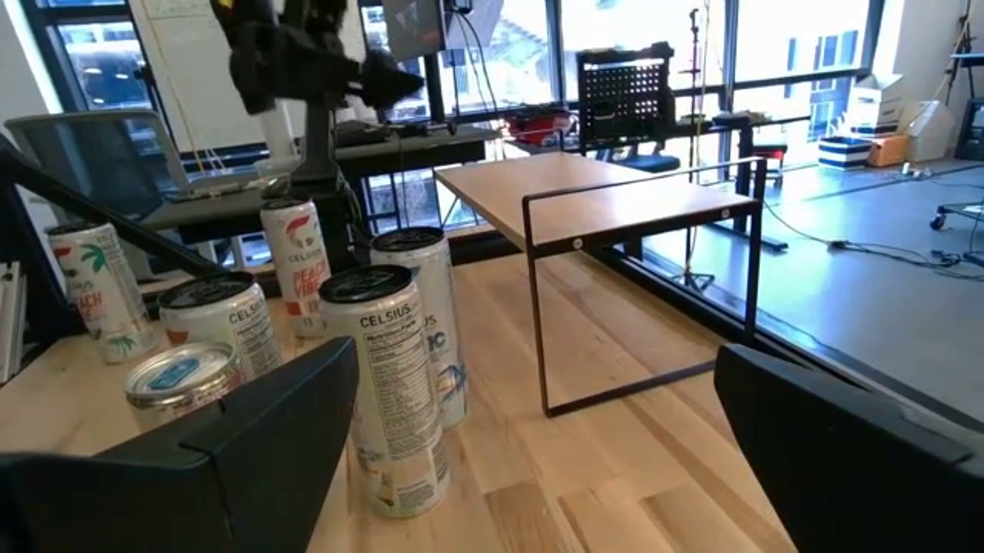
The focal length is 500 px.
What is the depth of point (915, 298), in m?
2.314
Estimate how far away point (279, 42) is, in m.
0.417
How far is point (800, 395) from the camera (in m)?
0.085
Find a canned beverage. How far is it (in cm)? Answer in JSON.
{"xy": [100, 283], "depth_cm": 52.2}
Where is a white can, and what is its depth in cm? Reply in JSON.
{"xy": [288, 214], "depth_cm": 52.5}
